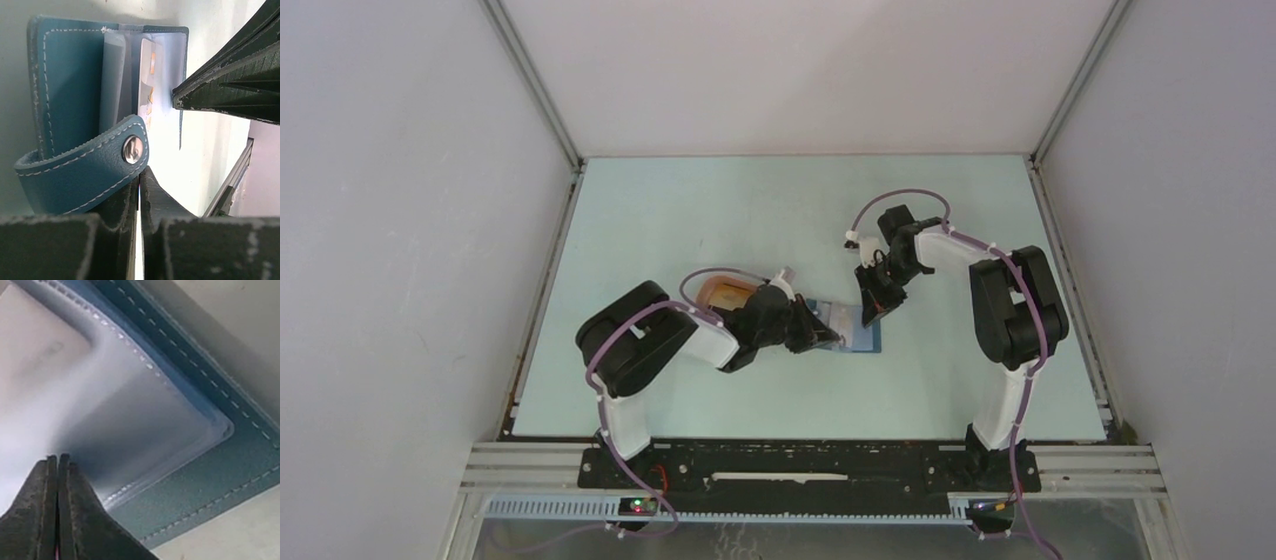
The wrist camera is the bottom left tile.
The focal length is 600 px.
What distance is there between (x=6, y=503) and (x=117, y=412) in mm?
51

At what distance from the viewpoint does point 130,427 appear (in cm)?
13.2

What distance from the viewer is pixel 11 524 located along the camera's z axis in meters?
0.098

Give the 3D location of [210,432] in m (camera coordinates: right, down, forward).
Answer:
(0.014, 0.003, 0.127)

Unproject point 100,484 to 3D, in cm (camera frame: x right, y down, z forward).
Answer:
(-1.0, 1.5, 14.4)

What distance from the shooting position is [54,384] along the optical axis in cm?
13.2

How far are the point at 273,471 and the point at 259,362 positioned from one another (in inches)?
1.03

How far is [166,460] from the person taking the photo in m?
0.134

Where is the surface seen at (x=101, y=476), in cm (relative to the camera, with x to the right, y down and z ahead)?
(-1.0, 1.3, 14.3)

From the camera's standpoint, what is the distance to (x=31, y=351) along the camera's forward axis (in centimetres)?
12.8

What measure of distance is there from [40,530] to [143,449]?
0.043 metres

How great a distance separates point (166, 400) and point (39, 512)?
0.037m

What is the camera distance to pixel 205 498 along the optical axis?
0.146 meters

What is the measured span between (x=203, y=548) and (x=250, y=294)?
0.075 meters

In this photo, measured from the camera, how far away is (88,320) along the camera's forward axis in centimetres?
12.0

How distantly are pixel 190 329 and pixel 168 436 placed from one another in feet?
0.076

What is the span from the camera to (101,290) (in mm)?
124

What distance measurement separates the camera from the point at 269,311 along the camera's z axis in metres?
0.119
